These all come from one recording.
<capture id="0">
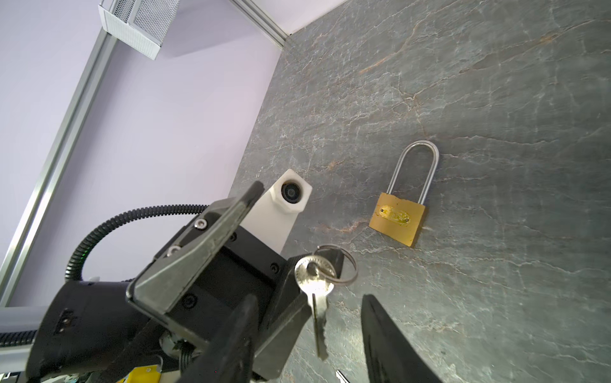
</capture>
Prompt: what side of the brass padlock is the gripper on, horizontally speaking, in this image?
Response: Left.

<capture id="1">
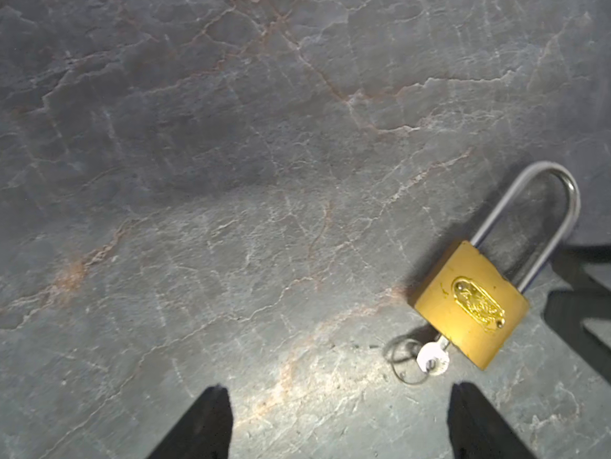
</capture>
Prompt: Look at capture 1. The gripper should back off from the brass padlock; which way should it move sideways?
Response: Left.

